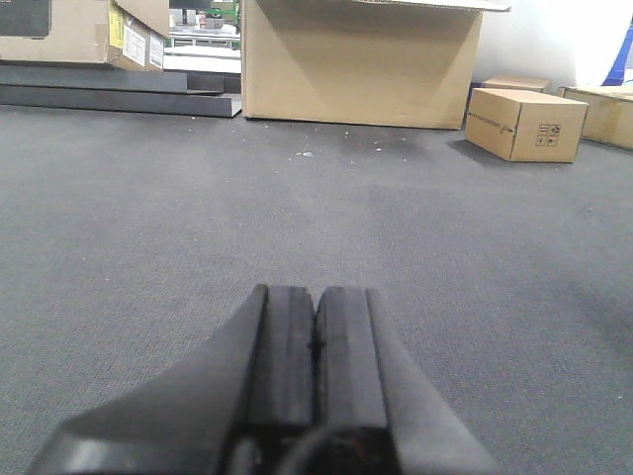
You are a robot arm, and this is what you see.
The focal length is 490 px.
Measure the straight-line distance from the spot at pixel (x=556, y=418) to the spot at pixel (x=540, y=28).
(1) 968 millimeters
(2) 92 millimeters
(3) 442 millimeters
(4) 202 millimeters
1
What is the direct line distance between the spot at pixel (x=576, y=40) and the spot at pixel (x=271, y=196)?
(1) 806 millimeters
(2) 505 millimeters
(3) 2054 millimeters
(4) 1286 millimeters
1
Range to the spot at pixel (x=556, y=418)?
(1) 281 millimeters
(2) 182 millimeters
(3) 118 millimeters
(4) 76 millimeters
1
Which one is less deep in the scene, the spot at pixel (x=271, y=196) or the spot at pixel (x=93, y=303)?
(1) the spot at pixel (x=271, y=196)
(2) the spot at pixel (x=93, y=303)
2
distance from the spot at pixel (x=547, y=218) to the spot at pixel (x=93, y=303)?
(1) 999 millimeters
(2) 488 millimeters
2
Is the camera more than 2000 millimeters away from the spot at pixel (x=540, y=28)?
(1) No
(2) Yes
1
